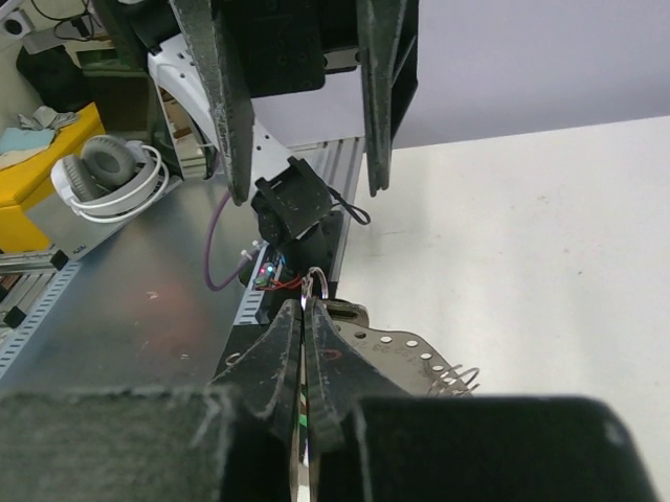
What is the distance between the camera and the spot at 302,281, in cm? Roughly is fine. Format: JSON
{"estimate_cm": 59}
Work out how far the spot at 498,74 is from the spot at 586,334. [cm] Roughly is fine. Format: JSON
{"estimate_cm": 43}
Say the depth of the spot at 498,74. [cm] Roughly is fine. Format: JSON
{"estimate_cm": 70}
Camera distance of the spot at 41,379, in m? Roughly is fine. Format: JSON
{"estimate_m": 0.57}
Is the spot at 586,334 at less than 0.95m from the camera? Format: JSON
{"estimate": true}
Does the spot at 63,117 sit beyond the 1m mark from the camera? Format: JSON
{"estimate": true}
